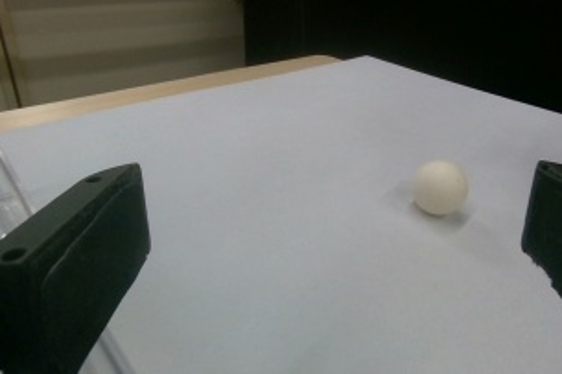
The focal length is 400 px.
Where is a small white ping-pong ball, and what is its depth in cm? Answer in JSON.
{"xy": [439, 179], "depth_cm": 27.8}
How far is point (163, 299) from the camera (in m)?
0.212
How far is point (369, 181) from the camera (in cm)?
33.3
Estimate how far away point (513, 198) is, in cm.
32.8
